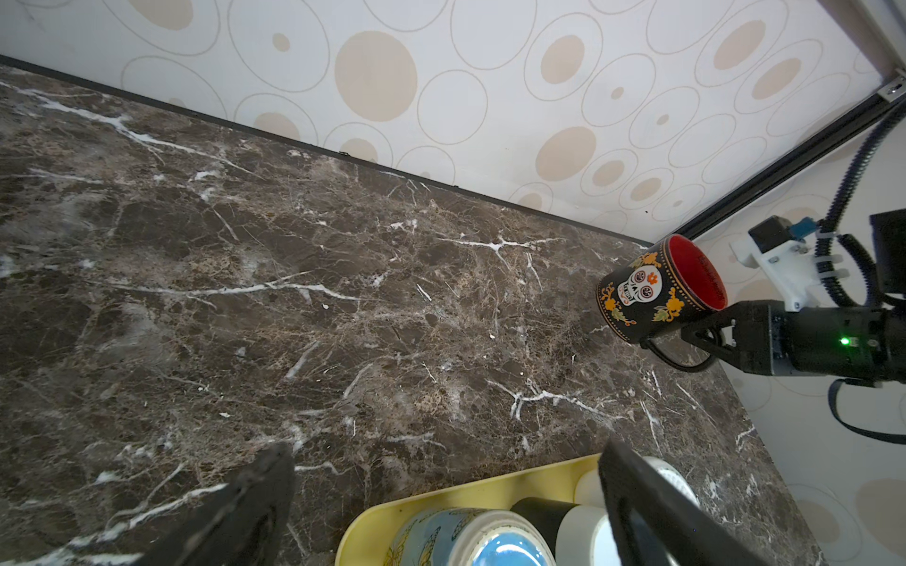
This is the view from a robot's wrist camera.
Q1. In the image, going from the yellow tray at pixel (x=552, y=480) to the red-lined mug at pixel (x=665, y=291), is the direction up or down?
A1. Up.

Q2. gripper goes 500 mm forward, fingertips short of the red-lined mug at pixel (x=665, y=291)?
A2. No.

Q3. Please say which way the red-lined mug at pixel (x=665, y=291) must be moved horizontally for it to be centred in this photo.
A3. Left.

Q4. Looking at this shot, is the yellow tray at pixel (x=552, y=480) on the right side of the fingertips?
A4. Yes.

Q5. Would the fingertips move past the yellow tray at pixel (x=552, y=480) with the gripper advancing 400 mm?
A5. Yes.

